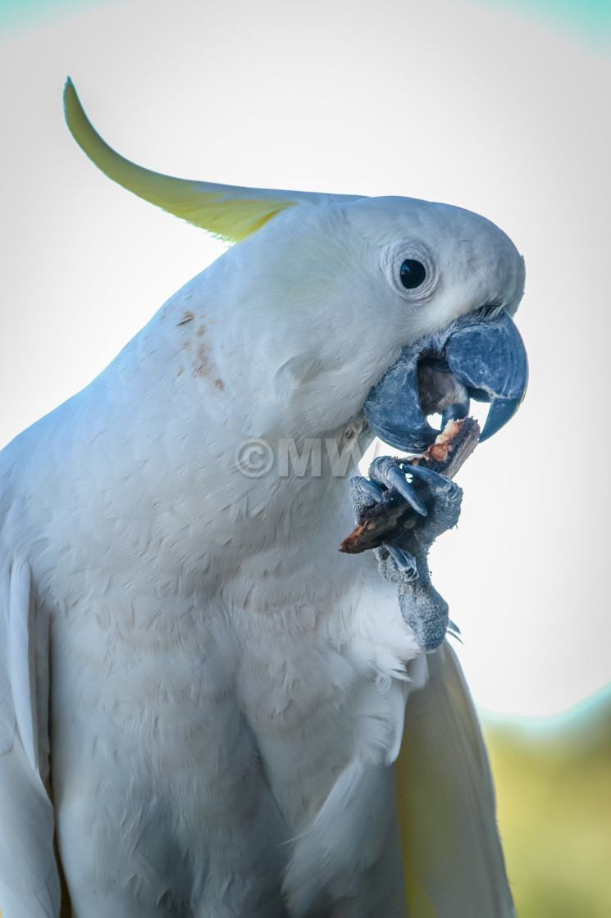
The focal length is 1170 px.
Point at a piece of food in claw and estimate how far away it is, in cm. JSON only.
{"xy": [396, 504], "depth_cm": 44.1}
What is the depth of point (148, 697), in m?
0.490
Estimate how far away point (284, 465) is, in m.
0.465
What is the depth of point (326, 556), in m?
0.507
